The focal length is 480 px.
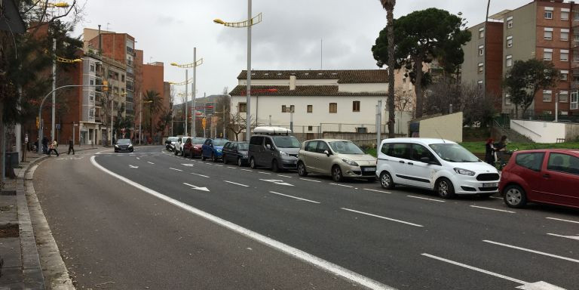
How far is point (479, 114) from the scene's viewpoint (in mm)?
46062

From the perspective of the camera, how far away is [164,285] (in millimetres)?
5469

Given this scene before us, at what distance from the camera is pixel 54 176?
20656mm

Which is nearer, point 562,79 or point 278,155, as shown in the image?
point 278,155

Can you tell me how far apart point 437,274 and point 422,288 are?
653 mm

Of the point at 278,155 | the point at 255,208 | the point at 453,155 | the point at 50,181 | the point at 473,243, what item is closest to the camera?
the point at 473,243

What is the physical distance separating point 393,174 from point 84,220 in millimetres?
9680

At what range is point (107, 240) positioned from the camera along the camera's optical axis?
7883mm

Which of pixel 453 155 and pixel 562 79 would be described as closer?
pixel 453 155

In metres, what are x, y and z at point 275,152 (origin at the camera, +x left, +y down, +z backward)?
(0.68, 0.35, -23.39)

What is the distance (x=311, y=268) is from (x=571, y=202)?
753cm

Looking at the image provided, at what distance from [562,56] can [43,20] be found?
210 feet

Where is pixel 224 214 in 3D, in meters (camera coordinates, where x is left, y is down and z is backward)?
(1.43, 1.51, -10.54)

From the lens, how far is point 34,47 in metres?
13.8

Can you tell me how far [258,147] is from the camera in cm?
2506

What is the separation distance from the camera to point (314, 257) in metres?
6.70

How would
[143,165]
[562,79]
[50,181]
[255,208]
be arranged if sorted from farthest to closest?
1. [562,79]
2. [143,165]
3. [50,181]
4. [255,208]

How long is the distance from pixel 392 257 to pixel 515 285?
1712 millimetres

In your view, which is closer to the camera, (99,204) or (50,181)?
(99,204)

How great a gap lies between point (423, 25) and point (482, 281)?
49420 mm

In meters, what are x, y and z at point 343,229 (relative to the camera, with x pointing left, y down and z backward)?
(-0.98, 1.54, -8.70)

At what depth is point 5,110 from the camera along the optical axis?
45.5 feet

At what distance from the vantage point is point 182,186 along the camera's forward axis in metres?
16.5
